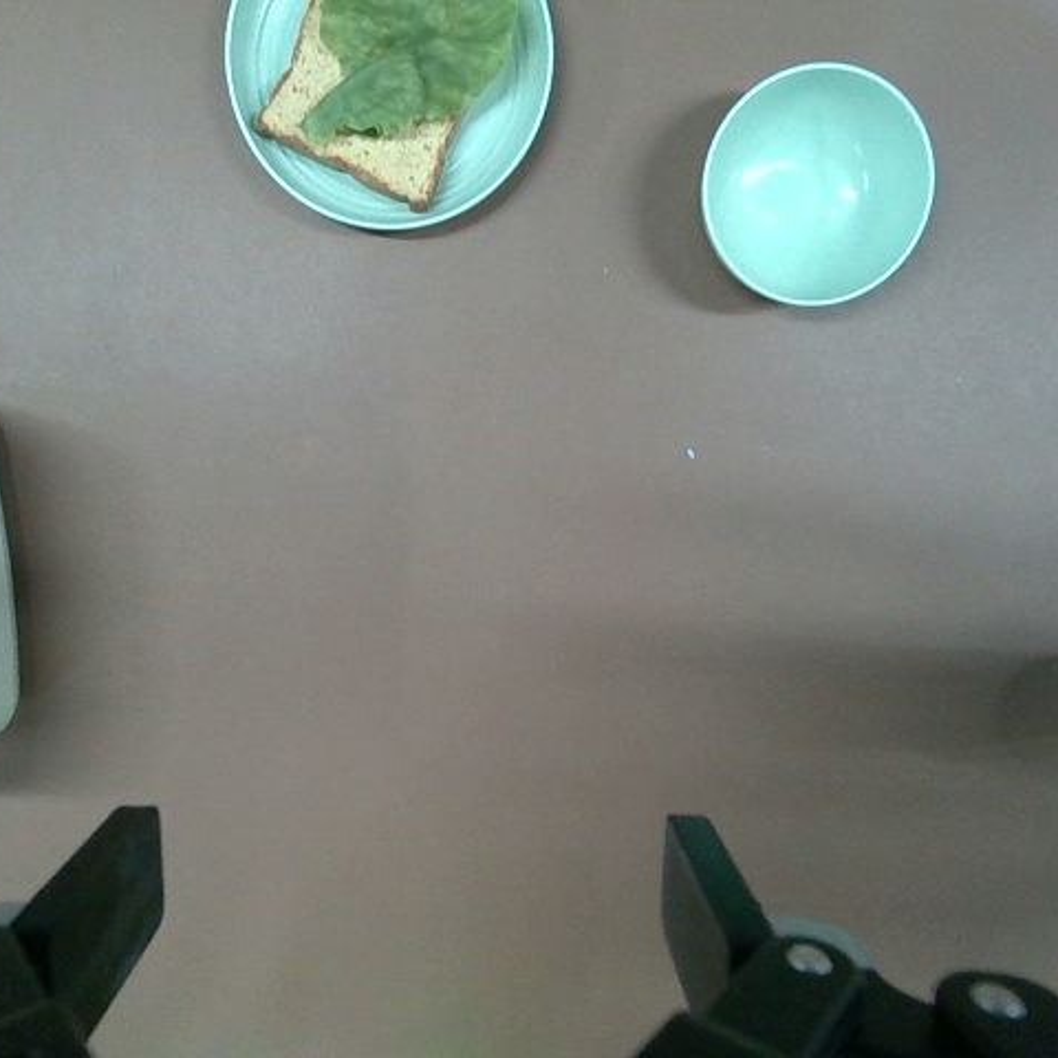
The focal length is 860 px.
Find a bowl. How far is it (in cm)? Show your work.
Pixel: (821, 164)
Endpoints: (817, 62), (817, 305)
Apparent size = 305 - 62 = 243 px
True size ≈ 13.8 cm
Depth = focal length × true size / apparent size = 860 × 13.8 / 243 = 48.8 cm
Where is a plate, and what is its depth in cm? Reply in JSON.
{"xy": [501, 122], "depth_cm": 53.0}
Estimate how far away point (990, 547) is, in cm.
58.2
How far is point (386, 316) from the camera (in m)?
0.562
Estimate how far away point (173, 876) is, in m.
0.635
